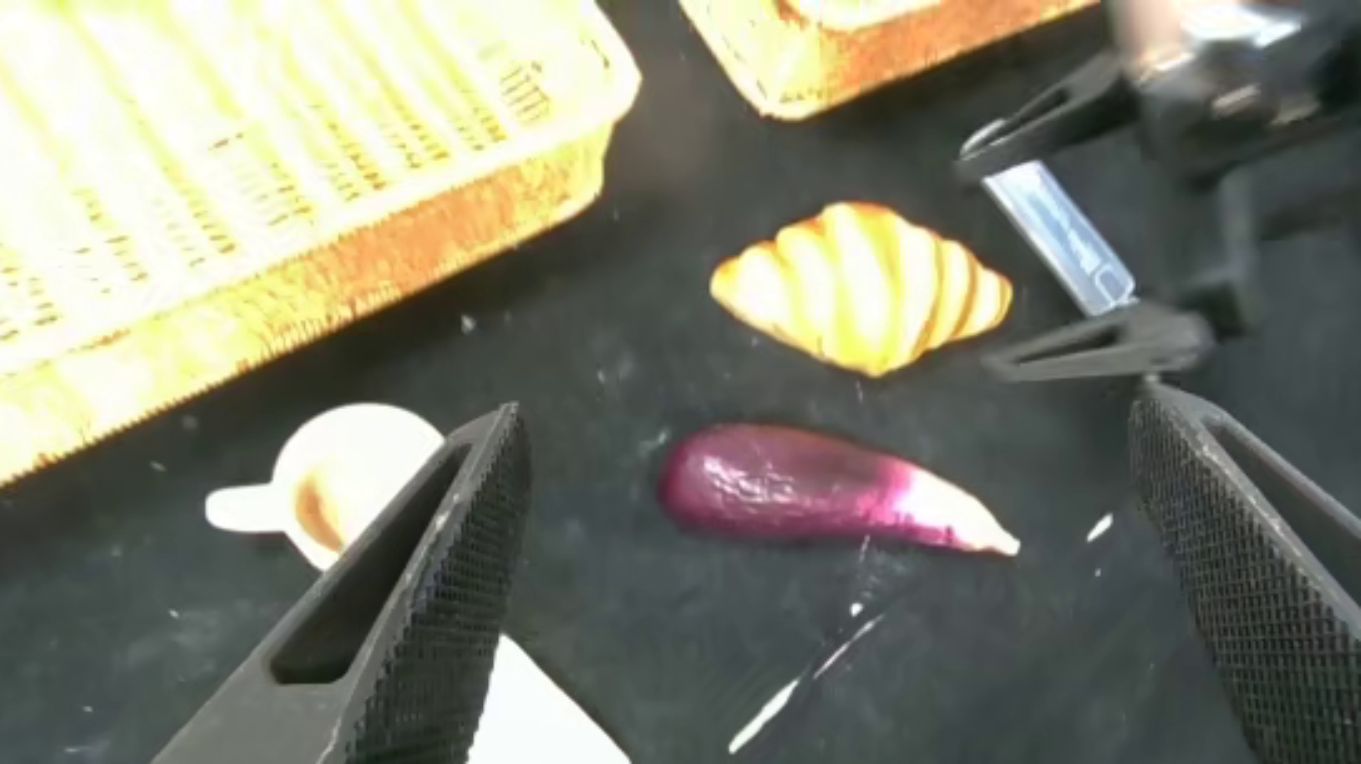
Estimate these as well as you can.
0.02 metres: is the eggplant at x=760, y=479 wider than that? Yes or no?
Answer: Yes.
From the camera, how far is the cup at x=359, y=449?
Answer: 27.2 centimetres.
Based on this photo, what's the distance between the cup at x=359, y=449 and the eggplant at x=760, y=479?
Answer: 14.2 centimetres.
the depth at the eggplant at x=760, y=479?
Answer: 31.5 centimetres.
